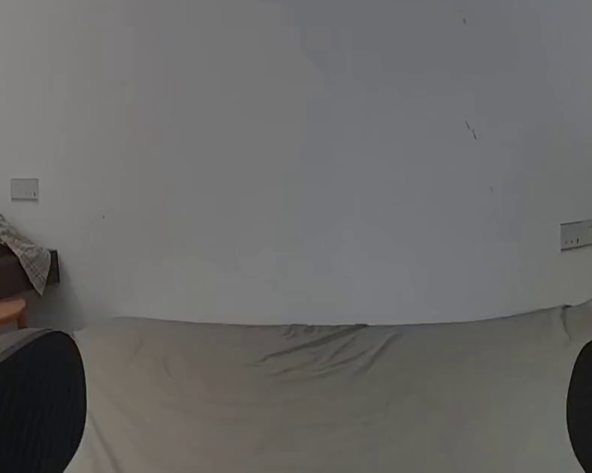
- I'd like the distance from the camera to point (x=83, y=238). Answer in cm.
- Estimated at 161.8 cm.
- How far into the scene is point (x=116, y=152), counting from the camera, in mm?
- It's about 1546 mm away.
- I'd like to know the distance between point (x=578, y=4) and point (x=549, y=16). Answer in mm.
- 145 mm or so.
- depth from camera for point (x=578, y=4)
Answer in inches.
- Roughly 46.4 in.
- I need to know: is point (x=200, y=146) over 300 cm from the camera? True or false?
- False.
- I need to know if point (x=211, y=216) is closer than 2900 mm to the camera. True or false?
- True.
